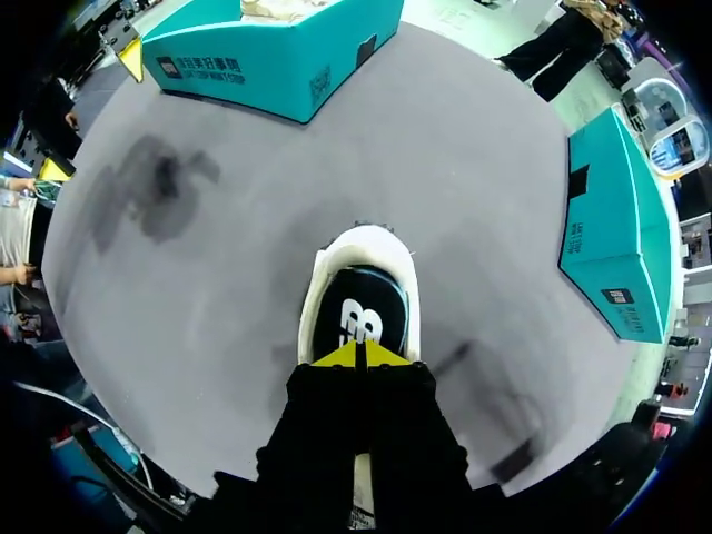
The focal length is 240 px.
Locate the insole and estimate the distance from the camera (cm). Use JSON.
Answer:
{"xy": [358, 313], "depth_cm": 15.3}

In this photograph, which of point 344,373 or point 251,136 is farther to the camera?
point 251,136

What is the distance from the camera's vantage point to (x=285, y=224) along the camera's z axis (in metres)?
0.23

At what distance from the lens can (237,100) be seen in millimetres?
236

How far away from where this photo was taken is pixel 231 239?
224 millimetres

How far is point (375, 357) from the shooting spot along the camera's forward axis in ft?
0.30

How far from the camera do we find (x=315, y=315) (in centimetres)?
15.2

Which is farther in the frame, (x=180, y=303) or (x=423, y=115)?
(x=423, y=115)

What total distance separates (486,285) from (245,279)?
26.0cm

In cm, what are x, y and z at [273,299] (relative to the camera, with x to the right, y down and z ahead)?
(-8.7, 4.3, 21.9)

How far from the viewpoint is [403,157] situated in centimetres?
25.0

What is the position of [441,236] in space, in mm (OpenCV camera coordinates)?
(85, -21, 241)

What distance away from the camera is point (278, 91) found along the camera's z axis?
19.7 cm

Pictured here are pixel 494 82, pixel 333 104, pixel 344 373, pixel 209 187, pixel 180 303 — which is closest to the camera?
pixel 344 373

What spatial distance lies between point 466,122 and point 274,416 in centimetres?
43.7

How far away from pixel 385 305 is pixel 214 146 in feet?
0.92

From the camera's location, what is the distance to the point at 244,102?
238 millimetres

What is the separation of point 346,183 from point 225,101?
9.20 inches
